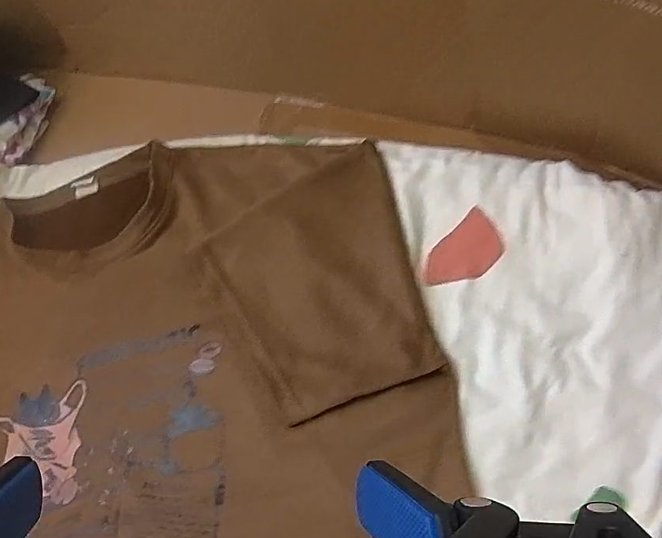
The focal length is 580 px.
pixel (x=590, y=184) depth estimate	0.480 m
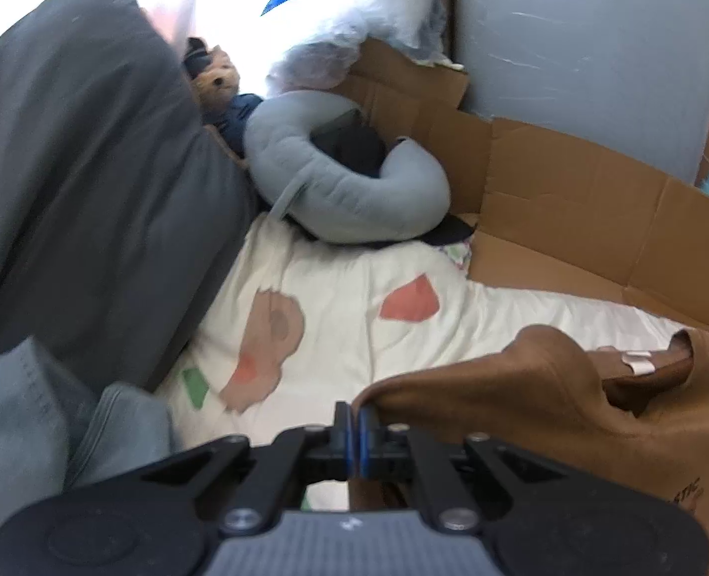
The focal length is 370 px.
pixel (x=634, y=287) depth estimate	0.501 m
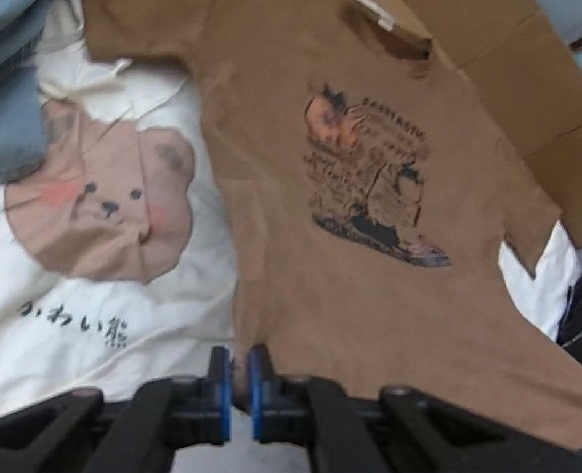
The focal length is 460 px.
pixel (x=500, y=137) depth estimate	0.725 m
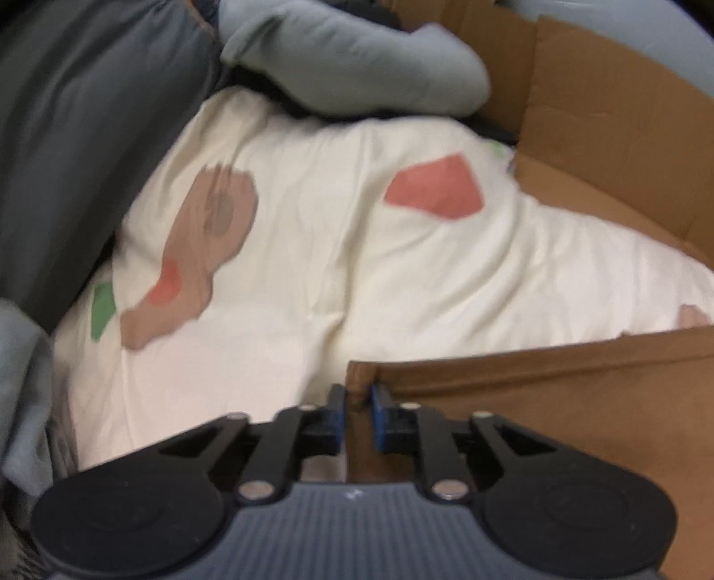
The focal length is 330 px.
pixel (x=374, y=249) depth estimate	0.186 m
